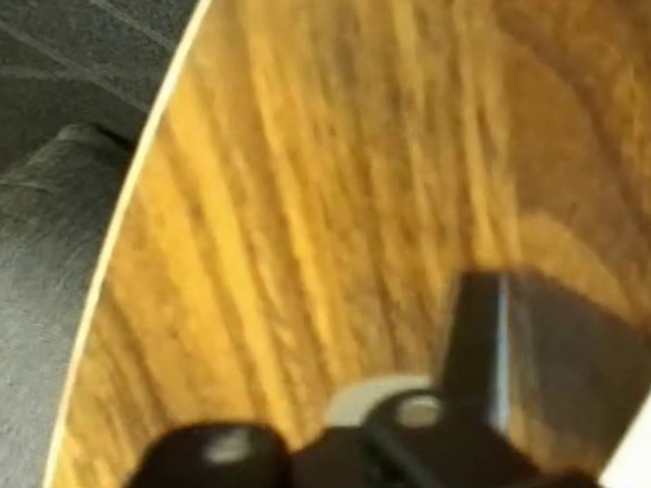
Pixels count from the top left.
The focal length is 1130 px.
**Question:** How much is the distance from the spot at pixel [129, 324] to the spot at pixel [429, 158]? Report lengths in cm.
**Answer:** 5.4 cm

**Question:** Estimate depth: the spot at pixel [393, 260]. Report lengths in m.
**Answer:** 0.168 m

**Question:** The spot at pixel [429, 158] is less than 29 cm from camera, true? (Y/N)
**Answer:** Y

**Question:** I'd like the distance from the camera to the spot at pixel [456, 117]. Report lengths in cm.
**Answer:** 15.7 cm

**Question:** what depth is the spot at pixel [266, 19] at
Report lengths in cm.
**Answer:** 15.6 cm

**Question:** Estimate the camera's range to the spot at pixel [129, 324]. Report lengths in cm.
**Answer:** 18.0 cm

